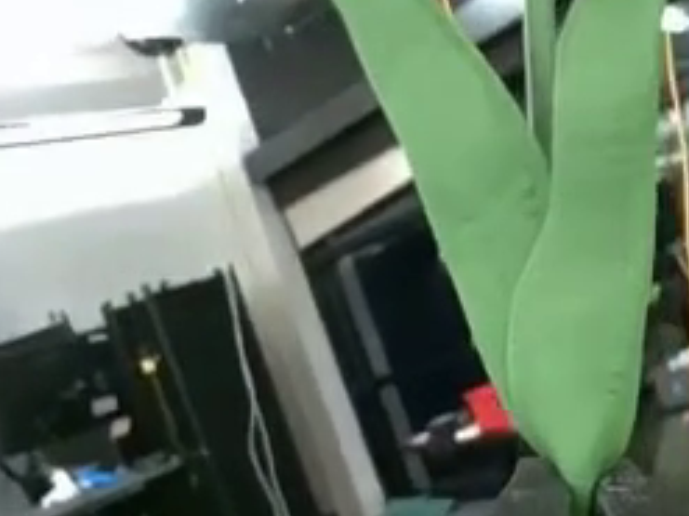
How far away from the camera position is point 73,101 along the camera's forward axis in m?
4.270

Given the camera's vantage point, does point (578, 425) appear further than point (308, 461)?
No

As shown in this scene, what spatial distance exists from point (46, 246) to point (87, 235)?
0.652 ft

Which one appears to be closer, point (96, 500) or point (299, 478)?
point (96, 500)

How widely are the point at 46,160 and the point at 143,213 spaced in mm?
489

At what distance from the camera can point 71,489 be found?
306.1 cm

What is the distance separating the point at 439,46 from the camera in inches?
4.25

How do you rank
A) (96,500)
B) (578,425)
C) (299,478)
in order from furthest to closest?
(299,478) > (96,500) > (578,425)

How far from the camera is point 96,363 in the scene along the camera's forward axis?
3193 millimetres

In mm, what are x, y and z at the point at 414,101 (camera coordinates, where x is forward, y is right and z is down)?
(109, 9, -18)

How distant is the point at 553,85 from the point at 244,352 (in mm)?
4508

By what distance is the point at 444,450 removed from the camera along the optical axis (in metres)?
2.682

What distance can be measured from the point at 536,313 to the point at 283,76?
475.0 cm

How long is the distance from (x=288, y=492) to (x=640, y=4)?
4.622 metres

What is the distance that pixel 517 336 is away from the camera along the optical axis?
0.329 feet

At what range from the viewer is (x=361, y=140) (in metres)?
4.681

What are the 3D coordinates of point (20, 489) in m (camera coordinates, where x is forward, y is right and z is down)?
(3.131, -1.062, 0.778)

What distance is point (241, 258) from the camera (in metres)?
4.838

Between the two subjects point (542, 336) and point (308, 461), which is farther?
point (308, 461)

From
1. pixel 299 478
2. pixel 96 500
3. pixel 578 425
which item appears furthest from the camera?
pixel 299 478

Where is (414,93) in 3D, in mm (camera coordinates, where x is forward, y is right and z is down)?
(109, 9, -19)

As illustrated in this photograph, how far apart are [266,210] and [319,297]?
552 millimetres

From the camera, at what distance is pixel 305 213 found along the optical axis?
5049 mm
